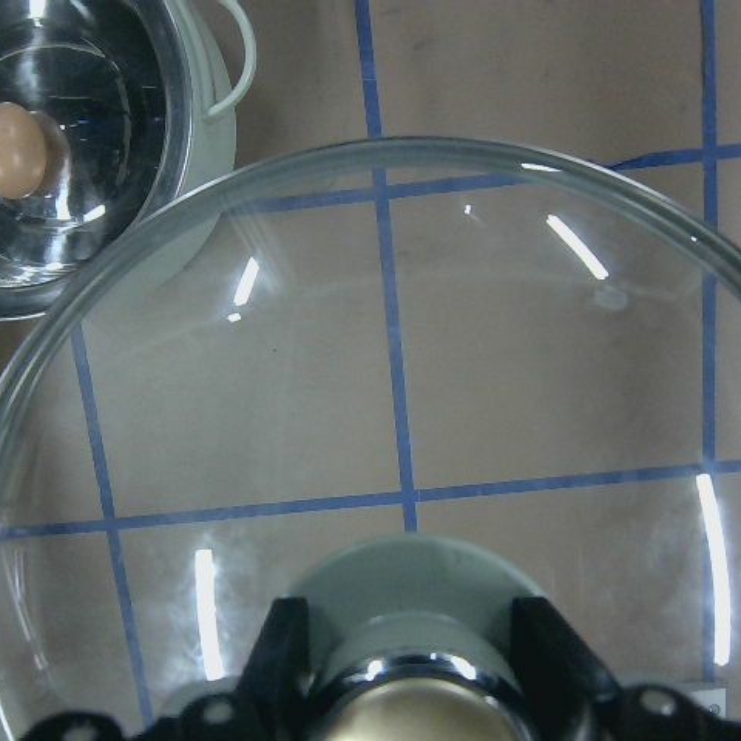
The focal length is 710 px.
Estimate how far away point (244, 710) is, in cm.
11.0
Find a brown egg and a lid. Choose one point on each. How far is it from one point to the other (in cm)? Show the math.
Brown egg: pixel (14, 170), depth ≈ 45.6 cm
Lid: pixel (480, 343), depth ≈ 54.2 cm
Gap across the image ≈ 33.1 cm
Depth gap = 54.2 - 45.6 = 8.6 cm
Total distance = √(gap across the image² + depth gap²) = √(33.1² + 8.6²) = 34.2 cm
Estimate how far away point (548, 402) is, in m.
0.550
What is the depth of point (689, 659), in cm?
56.3
